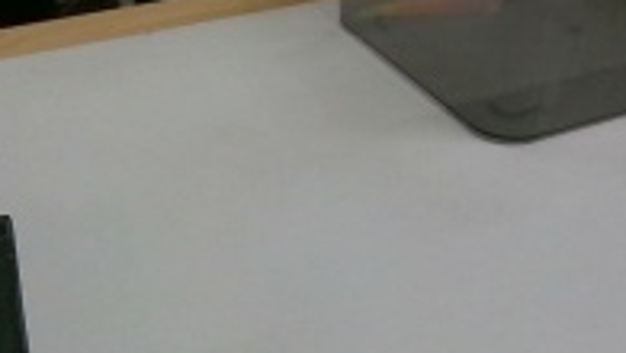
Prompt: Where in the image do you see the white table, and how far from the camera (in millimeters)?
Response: column 264, row 303, 230 millimeters

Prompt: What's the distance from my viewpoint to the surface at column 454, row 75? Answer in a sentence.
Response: The camera is separated from the surface at column 454, row 75 by 320 millimeters.

